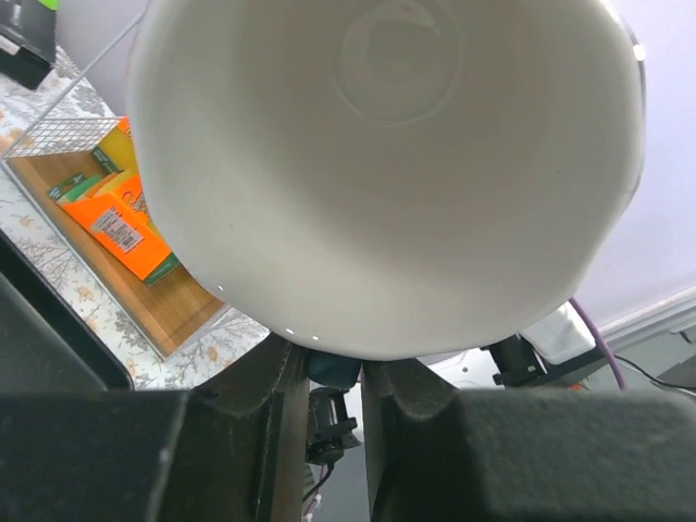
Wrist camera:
**Question:** Taking depth into account, what's the distance between point 556,132 and point 244,97?
**Answer:** 2.4 inches.

**Question:** Work out which of point 556,132 and point 535,374 is closer to the camera.
**Answer:** Point 556,132.

**Question:** So how far away from us is point 126,59 in this picture?
**Answer:** 27.3 inches.

**Question:** Which of point 340,484 and point 498,84 is the camera farther from?
**Answer:** Point 340,484.

**Question:** I want to know how far point 244,97 is from the camera.
**Answer:** 3.5 inches.

